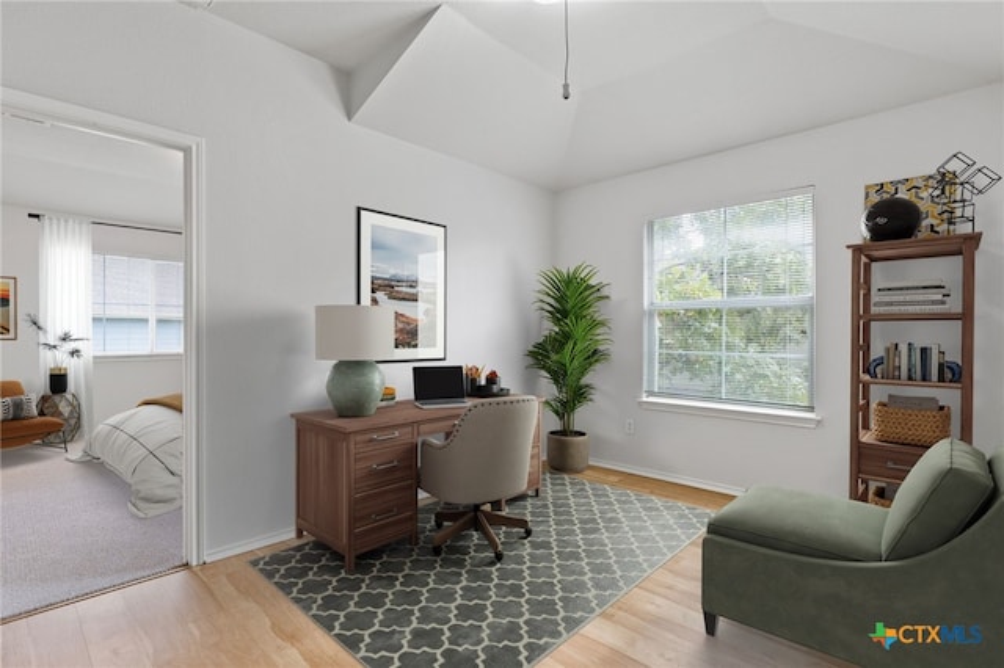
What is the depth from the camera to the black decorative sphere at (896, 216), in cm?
270.7
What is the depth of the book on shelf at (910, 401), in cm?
274.8
